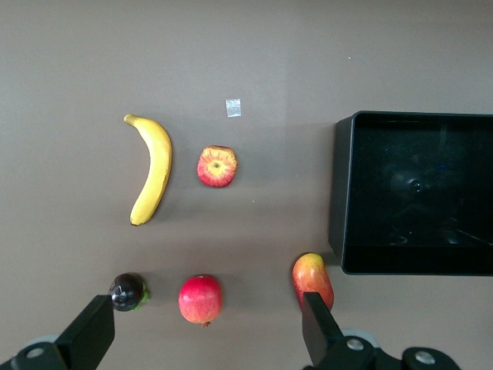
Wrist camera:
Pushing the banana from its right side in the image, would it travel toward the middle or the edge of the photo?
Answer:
The edge
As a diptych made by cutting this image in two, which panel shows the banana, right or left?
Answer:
Left
